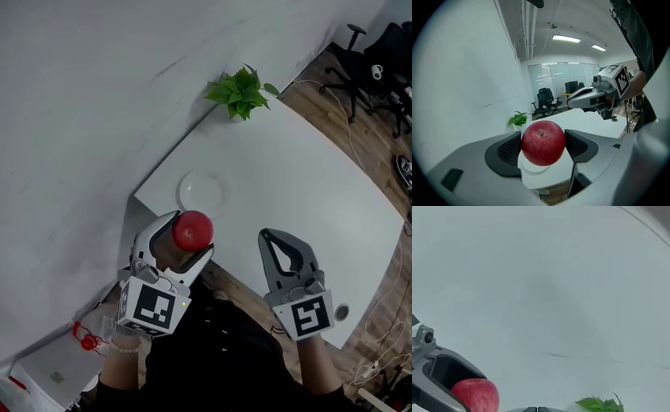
(1) Is the apple at (x=475, y=397) nearer the camera than the spot at (x=577, y=333), or is it the reverse?
Solution: apple at (x=475, y=397)
(2) From this vantage point, how far off is the spot at (x=603, y=325) (cm)? Leave out the unit.
Solution: 51.0
(3) camera to the spot at (x=543, y=333) distance pls
In cm, please. Leave out the unit.
Solution: 44.4
(4) Which one is farther, camera-wise: the spot at (x=434, y=376) or the spot at (x=625, y=332)?
Solution: spot at (x=625, y=332)
(5) Please determine how far apart the apple at (x=475, y=397) and the spot at (x=558, y=271) are. In cm, please. Leave out the unit.
Solution: 49.2
(6) What's the as-the-crow-flies distance from the spot at (x=434, y=376) to the spot at (x=543, y=333) (cm)? Leave out the unit.
Solution: 34.4
